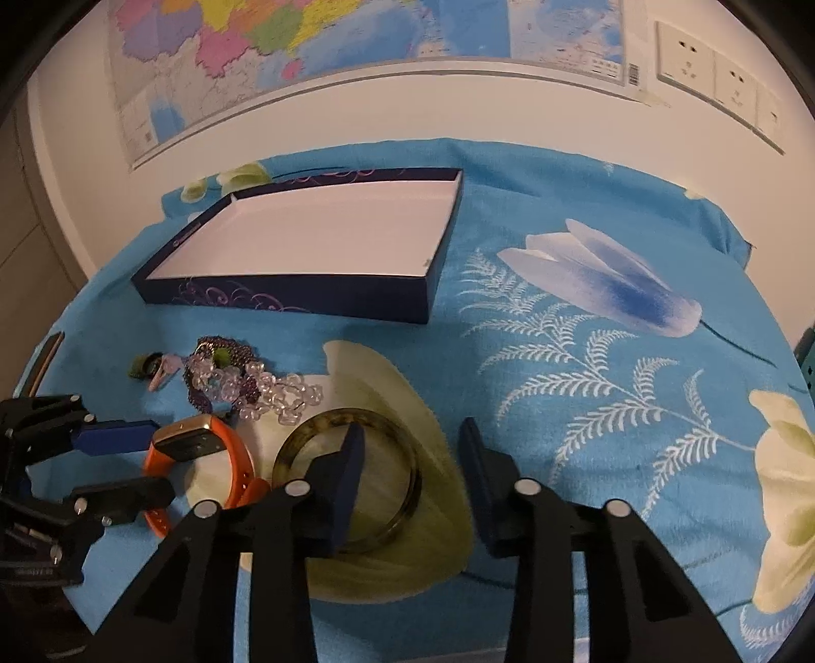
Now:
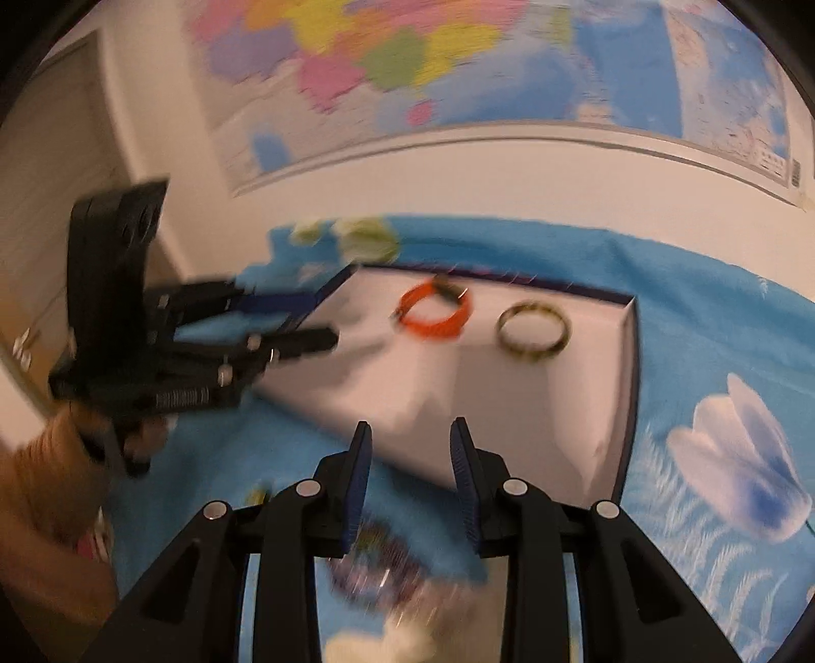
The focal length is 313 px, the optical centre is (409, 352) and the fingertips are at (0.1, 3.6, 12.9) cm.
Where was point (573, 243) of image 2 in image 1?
[415, 150]
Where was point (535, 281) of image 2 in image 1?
[373, 175]
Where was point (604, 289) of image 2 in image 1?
[432, 169]
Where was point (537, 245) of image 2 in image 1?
[383, 157]
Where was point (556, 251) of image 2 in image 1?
[400, 160]
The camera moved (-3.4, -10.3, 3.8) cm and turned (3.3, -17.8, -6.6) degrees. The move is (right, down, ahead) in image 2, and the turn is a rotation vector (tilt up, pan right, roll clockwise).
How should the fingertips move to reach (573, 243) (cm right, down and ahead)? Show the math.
In image 1: (415, 150)
Lens distortion: too large to triangulate
Estimated depth ≈ 27.3 cm
Right of the camera ≈ 16.7 cm
Down from the camera ≈ -11.1 cm
From the fingertips = (right, down, depth) − fingertips = (16.7, -11.1, 27.3) − (0.1, 3.6, 12.9) = (16.6, -14.7, 14.4) cm
Between the fingers? no
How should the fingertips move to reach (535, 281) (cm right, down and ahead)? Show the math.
In image 1: (373, 175)
Lens distortion: too large to triangulate
Estimated depth ≈ 24.8 cm
Right of the camera ≈ 10.7 cm
Down from the camera ≈ -6.1 cm
From the fingertips = (right, down, depth) − fingertips = (10.7, -6.1, 24.8) − (0.1, 3.6, 12.9) = (10.6, -9.7, 11.9) cm
Between the fingers? no
